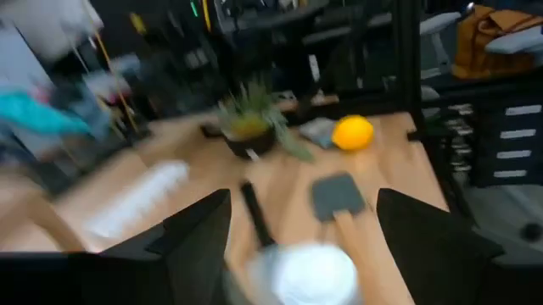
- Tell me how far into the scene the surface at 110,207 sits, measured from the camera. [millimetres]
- 455 millimetres
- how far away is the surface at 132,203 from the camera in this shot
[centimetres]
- 45.2 centimetres
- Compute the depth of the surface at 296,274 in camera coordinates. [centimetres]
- 15.0 centimetres
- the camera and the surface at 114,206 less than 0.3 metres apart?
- No
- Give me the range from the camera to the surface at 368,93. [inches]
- 24.1 inches
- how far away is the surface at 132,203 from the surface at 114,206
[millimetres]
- 30 millimetres
